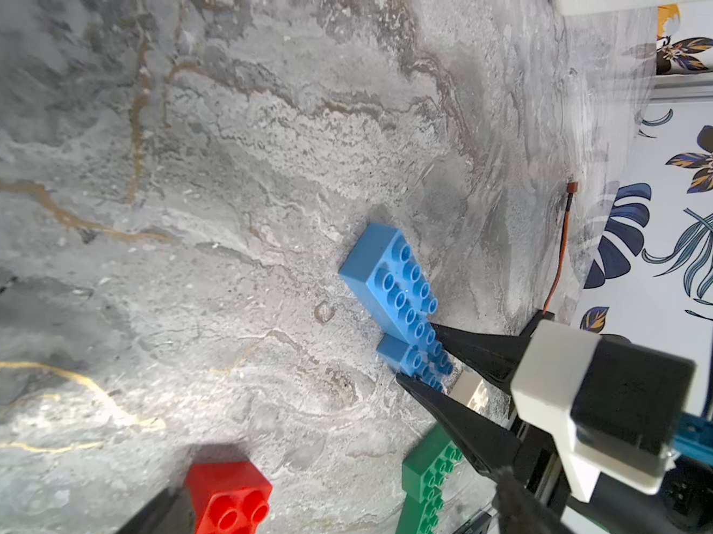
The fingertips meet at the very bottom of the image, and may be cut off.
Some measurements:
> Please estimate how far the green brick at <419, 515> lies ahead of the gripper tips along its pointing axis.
13.8 cm
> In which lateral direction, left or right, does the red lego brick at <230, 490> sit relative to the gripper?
left
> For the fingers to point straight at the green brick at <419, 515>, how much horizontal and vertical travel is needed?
right: 6.4 cm, then down: 20.3 cm
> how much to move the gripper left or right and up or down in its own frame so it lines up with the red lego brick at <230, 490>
left: 4.6 cm, then down: 3.8 cm
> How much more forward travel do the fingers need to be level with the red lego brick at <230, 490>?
3.4 cm
